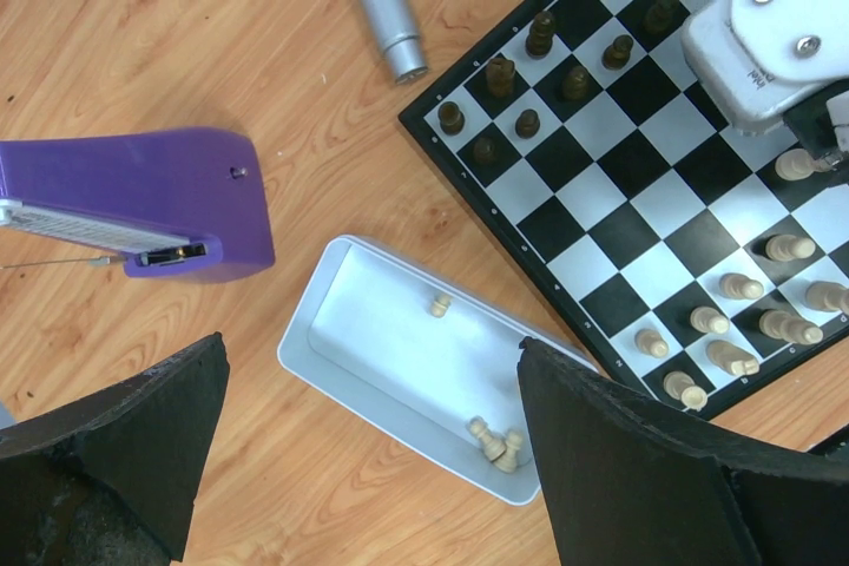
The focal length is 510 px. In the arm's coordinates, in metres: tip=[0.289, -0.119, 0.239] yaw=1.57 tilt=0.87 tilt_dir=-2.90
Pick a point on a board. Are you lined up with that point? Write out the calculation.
Board: at (633, 203)
Going straight down, the gripper lands at: (456, 298)
Offset right in the image ~ 0.111 m
Offset up in the image ~ 0.065 m
Image right, in the arm's axes = (cos(yaw), sin(yaw)) = (cos(1.57), sin(1.57)) = (0.001, 1.000)
Image up, in the arm's axes = (-sin(yaw), cos(yaw)) = (-1.000, 0.001)
Move = offset right * image right + offset up * image up = 0.111 * (0.001, 1.000) + 0.065 * (-1.000, 0.001) = (-0.065, 0.111) m
Target = tip + move = (0.289, -0.119) + (-0.065, 0.111) = (0.224, -0.008) m
Distance to move = sqrt((-0.065)**2 + 0.111**2) = 0.129 m
Lined up (within 0.02 m)? 0.129 >= 0.02, so no
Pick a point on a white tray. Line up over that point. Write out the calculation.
White tray: at (418, 370)
Going straight down, the gripper lands at: (456, 298)
Offset right in the image ~ -0.028 m
Offset up in the image ~ -0.055 m
Image right, in the arm's axes = (cos(yaw), sin(yaw)) = (cos(1.57), sin(1.57)) = (0.001, 1.000)
Image up, in the arm's axes = (-sin(yaw), cos(yaw)) = (-1.000, 0.001)
Move = offset right * image right + offset up * image up = -0.028 * (0.001, 1.000) + (-0.055) * (-1.000, 0.001) = (0.055, -0.028) m
Target = tip + move = (0.289, -0.119) + (0.055, -0.028) = (0.344, -0.147) m
Distance to move = sqrt(0.055**2 + (-0.028)**2) = 0.062 m
Lined up before moving (within 0.02 m)? 0.062 >= 0.02, so no
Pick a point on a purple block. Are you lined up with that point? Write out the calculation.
Purple block: at (171, 183)
Going straight down, the gripper lands at: (456, 298)
Offset right in the image ~ -0.159 m
Offset up in the image ~ 0.070 m
Image right, in the arm's axes = (cos(yaw), sin(yaw)) = (cos(1.57), sin(1.57)) = (0.001, 1.000)
Image up, in the arm's axes = (-sin(yaw), cos(yaw)) = (-1.000, 0.001)
Move = offset right * image right + offset up * image up = -0.159 * (0.001, 1.000) + 0.070 * (-1.000, 0.001) = (-0.070, -0.159) m
Target = tip + move = (0.289, -0.119) + (-0.070, -0.159) = (0.219, -0.278) m
Distance to move = sqrt((-0.070)**2 + (-0.159)**2) = 0.174 m
Lined up (within 0.02 m)? 0.174 >= 0.02, so no
